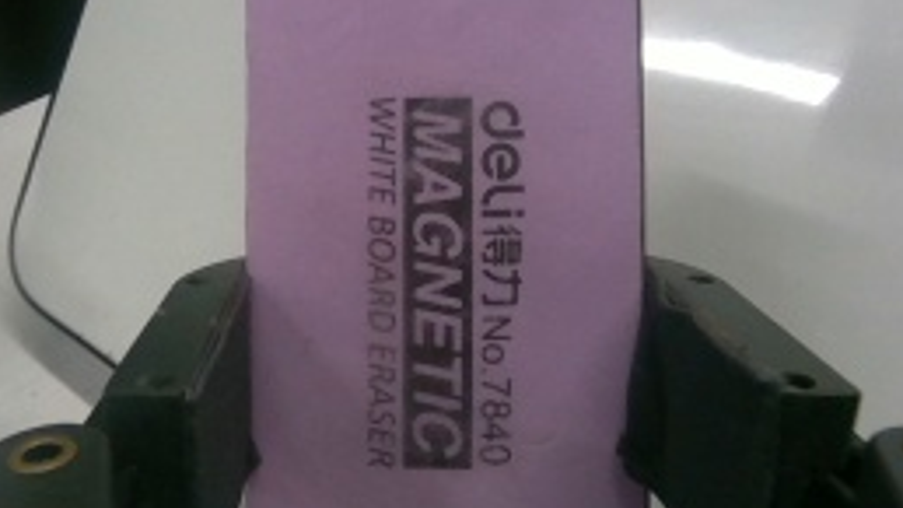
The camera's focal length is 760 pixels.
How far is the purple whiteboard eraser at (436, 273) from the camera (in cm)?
8.7
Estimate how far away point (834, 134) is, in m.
0.154
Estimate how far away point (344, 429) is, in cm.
8.9
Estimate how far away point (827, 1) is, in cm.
15.8
